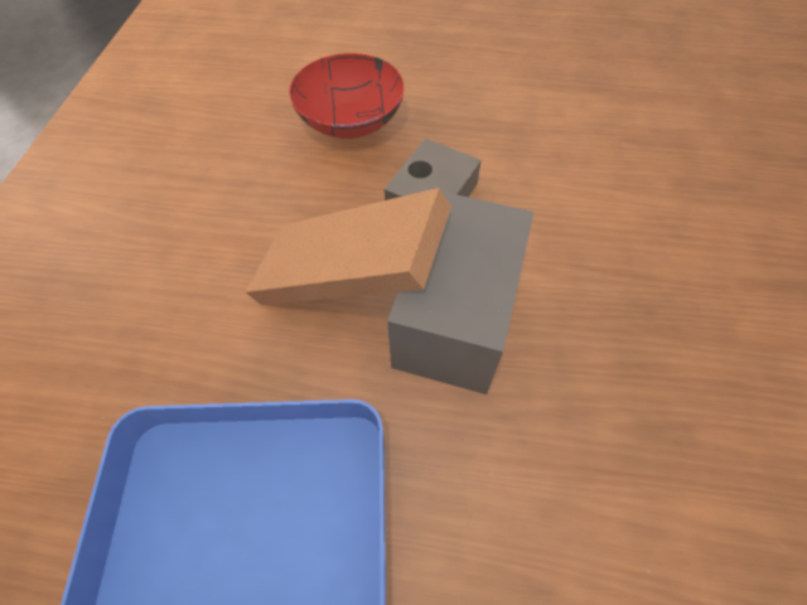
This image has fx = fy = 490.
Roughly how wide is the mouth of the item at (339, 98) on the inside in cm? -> 11.5 cm.
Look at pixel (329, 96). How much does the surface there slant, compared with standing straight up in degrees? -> 52 degrees.
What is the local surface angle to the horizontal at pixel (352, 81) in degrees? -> 46 degrees.
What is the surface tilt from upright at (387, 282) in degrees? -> 0 degrees.
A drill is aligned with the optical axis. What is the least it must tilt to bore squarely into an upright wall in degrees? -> 59 degrees.
